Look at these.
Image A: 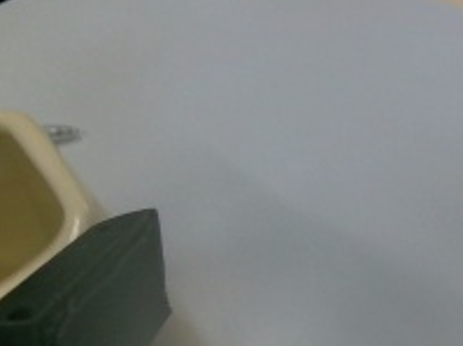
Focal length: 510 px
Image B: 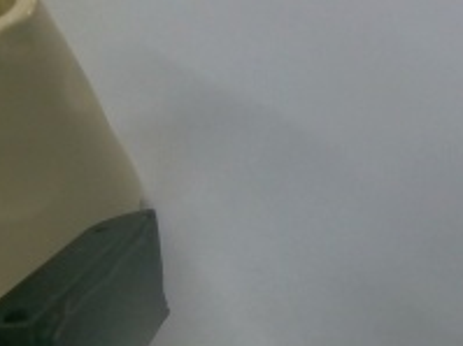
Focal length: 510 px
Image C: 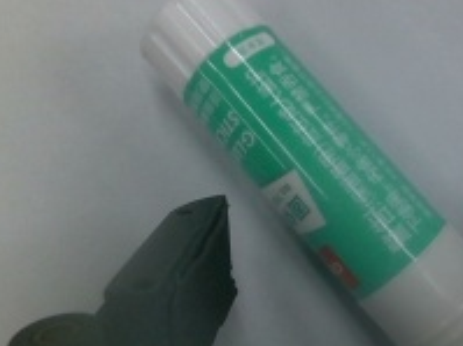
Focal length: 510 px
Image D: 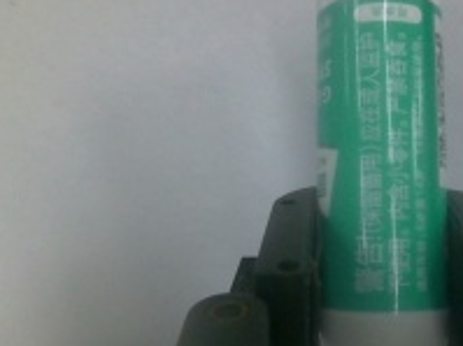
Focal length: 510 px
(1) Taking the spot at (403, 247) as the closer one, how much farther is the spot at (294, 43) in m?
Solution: by 0.070 metres
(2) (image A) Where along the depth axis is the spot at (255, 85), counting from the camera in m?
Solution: Looks like 0.332 metres.
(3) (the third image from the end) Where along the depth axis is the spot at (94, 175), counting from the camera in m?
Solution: Estimated at 0.208 metres.
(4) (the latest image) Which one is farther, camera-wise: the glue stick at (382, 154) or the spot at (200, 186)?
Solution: The spot at (200, 186), by depth.
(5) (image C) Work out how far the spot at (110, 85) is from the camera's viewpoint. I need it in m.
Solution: 0.132 metres.
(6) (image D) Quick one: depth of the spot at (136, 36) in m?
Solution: 0.160 metres, roughly.
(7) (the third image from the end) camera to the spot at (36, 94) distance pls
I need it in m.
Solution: 0.177 metres, roughly.
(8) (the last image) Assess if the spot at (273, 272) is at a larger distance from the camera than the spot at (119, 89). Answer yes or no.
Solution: No.
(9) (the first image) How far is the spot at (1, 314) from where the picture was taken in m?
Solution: 0.068 metres or so.
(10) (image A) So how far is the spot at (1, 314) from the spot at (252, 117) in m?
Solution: About 0.252 metres, straight-line.
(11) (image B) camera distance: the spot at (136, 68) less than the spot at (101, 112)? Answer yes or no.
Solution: No.
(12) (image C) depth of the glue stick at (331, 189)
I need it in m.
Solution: I'd estimate 0.095 metres.
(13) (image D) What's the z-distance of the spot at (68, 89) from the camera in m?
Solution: Close to 0.161 metres.
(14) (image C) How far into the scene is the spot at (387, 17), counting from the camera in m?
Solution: It's about 0.124 metres away.
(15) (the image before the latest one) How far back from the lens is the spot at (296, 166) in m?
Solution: 0.097 metres.
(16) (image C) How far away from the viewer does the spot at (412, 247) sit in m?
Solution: About 0.092 metres.
